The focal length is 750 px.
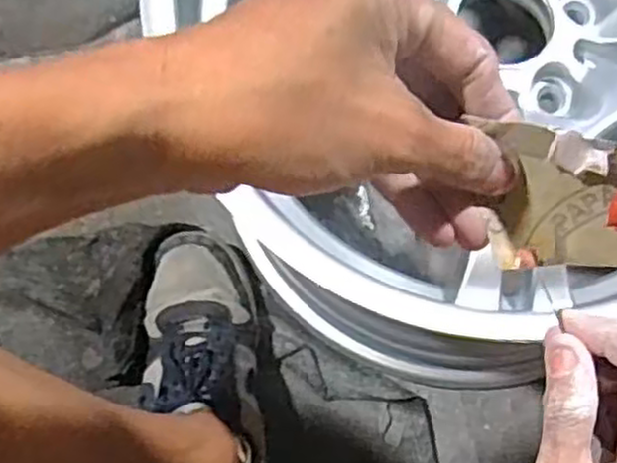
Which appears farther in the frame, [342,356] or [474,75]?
[342,356]

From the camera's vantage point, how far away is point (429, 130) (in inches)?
9.59

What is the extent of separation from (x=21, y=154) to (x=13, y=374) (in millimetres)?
225

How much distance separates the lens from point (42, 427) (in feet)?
1.303

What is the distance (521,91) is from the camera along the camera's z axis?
51.8cm

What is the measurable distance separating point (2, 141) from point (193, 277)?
44.8 cm

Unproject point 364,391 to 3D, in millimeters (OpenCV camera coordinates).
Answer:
(49, 141, 651)

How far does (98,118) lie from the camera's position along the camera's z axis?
0.682 ft

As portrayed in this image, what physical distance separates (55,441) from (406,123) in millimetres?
274

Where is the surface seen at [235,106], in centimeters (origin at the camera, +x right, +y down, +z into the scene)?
(-1.8, -3.2, 21.7)

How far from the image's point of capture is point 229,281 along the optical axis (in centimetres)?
65.3

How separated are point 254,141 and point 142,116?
29 mm

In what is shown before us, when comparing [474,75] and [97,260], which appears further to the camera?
[97,260]

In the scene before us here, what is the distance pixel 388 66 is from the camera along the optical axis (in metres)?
0.251

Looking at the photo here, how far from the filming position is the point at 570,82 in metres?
0.519

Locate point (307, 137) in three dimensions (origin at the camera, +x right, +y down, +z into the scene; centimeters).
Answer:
(0.1, -2.6, 22.5)

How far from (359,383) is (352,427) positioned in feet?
0.131

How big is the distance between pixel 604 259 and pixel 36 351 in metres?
0.557

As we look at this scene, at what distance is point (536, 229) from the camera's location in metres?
0.290

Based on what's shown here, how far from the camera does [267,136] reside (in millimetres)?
221
